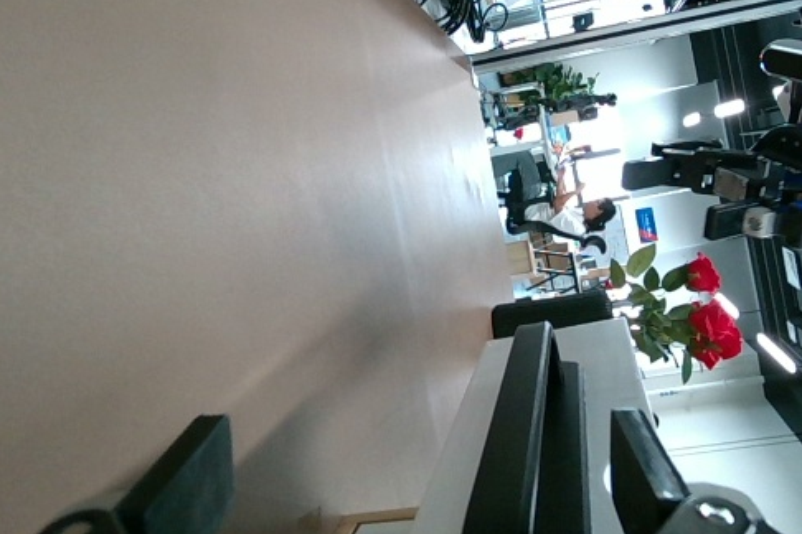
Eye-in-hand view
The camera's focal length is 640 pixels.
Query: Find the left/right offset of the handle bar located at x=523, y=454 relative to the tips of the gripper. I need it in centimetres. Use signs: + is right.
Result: 2.7
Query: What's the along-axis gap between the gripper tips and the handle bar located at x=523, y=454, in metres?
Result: 0.018
